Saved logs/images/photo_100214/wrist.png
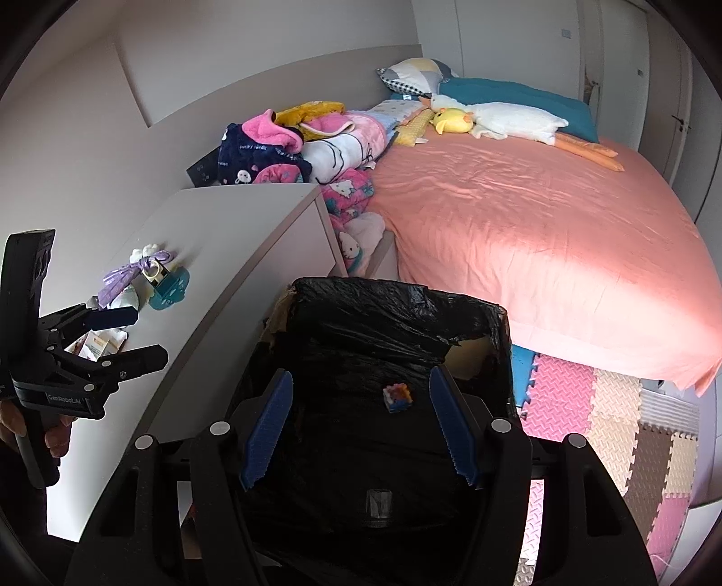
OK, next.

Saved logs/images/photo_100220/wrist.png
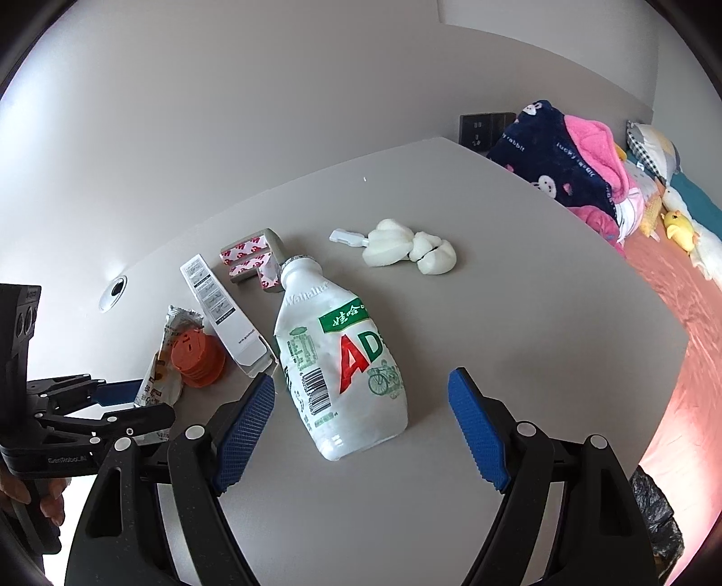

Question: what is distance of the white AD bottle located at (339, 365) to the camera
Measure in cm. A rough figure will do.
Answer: 16

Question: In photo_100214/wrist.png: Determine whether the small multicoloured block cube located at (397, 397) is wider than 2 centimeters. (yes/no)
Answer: yes

